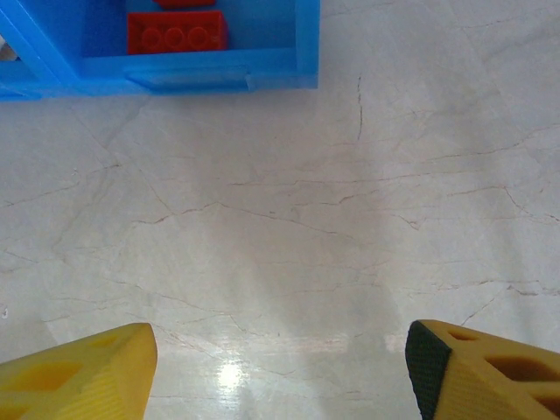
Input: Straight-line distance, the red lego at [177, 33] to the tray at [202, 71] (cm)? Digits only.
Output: 5
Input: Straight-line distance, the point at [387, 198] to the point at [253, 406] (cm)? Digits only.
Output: 19
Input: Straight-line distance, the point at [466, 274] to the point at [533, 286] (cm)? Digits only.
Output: 5
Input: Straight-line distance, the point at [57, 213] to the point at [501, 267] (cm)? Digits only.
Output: 34
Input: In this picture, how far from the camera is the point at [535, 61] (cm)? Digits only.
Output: 23
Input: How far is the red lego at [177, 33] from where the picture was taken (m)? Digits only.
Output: 0.23
